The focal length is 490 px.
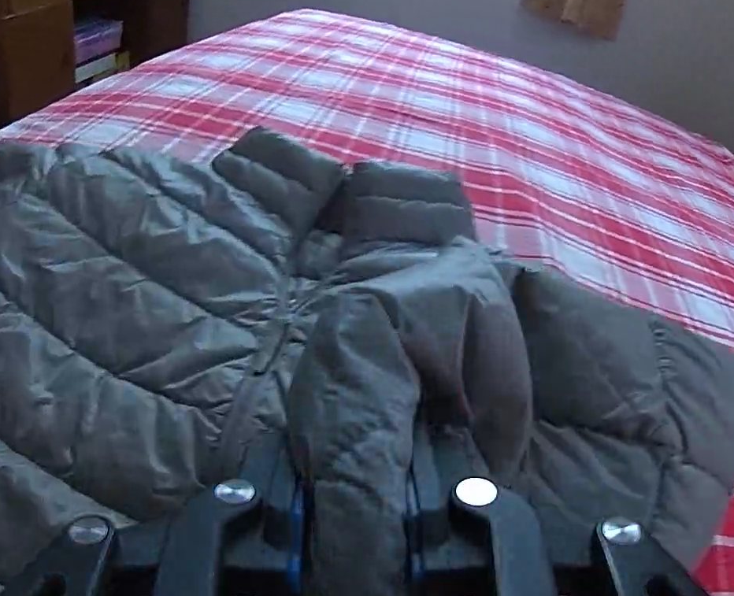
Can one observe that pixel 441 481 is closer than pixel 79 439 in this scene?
Yes

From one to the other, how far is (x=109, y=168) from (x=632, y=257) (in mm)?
468

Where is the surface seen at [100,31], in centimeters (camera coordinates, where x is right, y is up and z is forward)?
(-101.2, 101.3, 143.4)

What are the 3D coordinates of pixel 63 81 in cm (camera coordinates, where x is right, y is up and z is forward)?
(-105.8, 75.3, 132.1)

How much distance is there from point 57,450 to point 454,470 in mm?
165

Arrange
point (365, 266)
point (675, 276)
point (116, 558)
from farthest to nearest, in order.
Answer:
1. point (675, 276)
2. point (365, 266)
3. point (116, 558)

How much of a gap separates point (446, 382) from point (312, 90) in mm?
589

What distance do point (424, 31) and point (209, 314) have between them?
1.933 meters

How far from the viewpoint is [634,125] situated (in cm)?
90.2

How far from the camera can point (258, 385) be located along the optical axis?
22.3 centimetres

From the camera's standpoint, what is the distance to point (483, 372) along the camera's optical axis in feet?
0.380

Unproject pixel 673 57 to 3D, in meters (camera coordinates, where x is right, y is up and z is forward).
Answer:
(1.297, 0.981, 1.533)

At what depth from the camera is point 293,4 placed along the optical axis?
1.817 metres

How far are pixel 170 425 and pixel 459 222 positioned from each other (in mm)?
249

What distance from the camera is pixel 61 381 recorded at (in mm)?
186

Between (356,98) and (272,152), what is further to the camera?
(356,98)

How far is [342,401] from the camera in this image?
9.5 cm

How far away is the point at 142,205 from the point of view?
0.889 ft

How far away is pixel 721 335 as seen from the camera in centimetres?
37.0

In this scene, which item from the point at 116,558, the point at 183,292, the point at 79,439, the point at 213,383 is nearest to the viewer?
the point at 116,558

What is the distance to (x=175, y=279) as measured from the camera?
257mm

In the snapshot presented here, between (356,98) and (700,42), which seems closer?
(356,98)

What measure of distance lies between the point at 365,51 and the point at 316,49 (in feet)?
0.337
